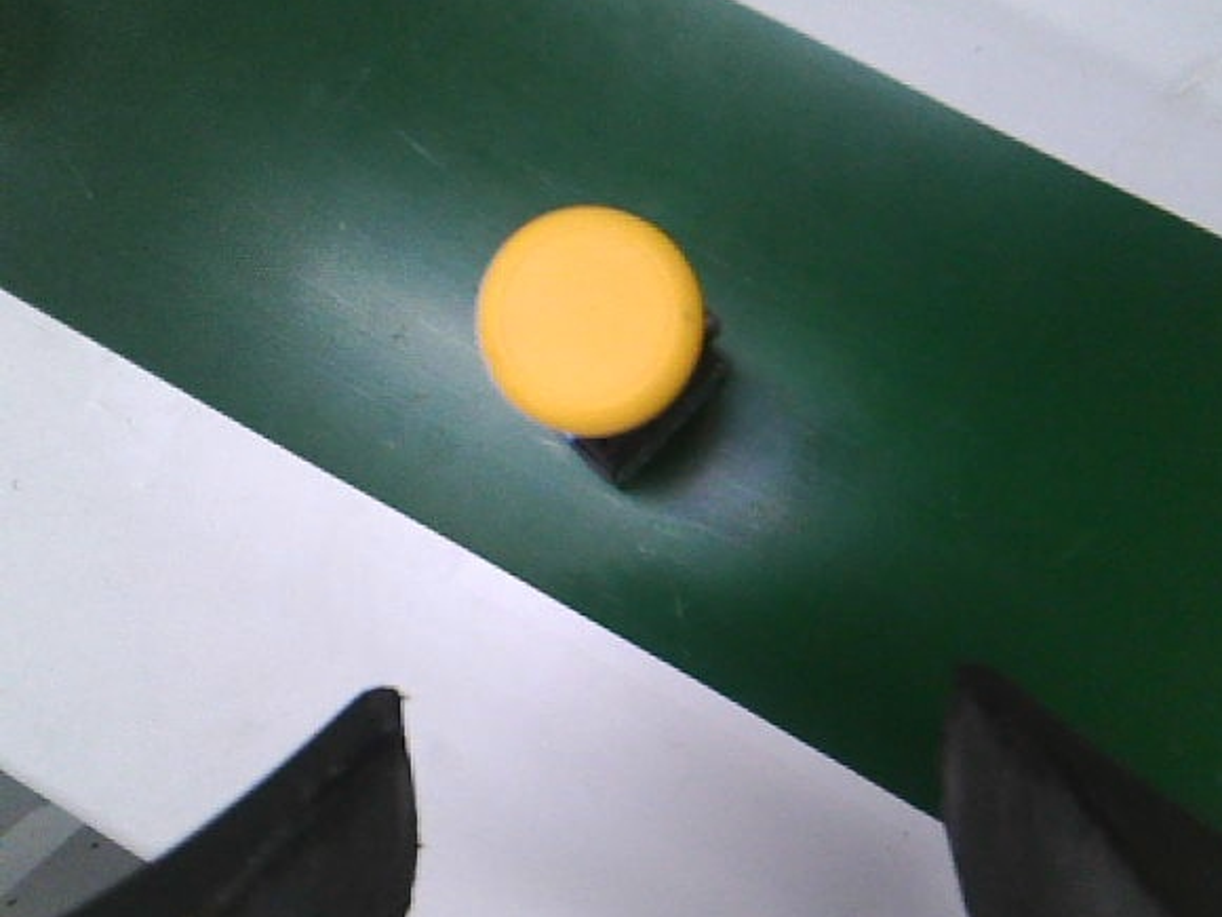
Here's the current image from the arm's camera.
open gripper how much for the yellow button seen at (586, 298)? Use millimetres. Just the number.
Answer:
36
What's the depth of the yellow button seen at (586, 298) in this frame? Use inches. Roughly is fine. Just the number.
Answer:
6
